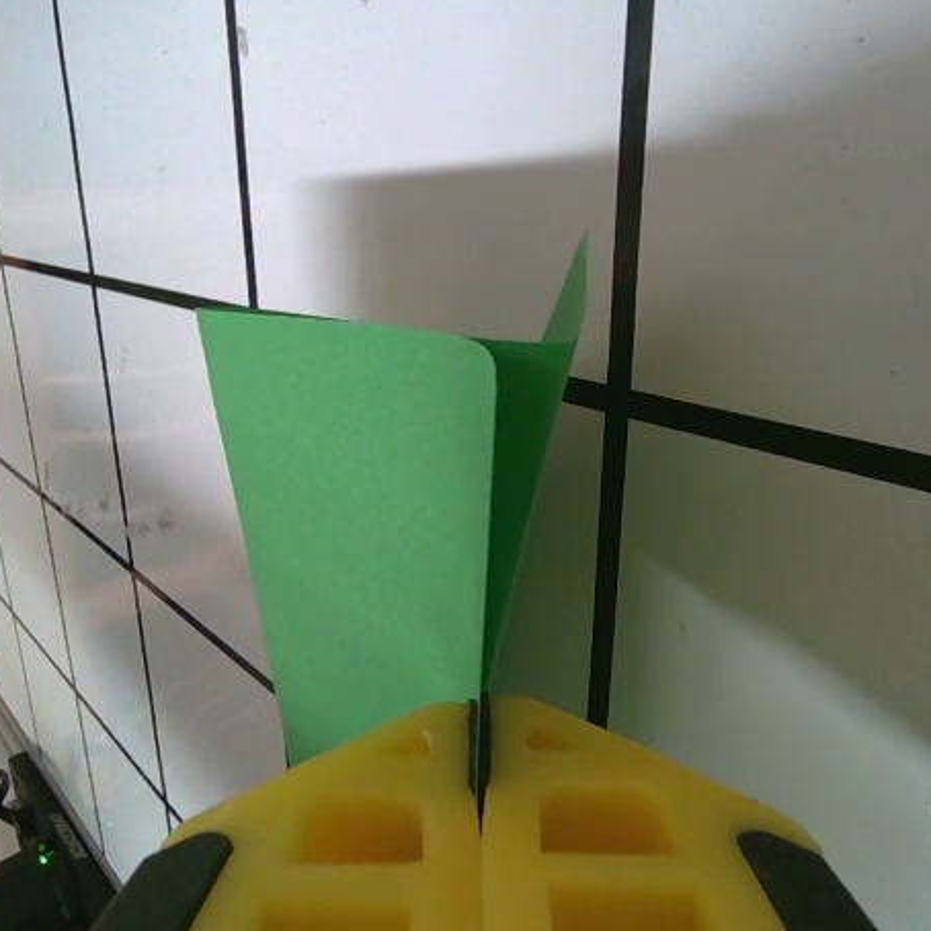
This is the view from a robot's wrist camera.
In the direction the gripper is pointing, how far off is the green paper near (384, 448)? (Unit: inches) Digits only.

1.2

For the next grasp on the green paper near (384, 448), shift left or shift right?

left

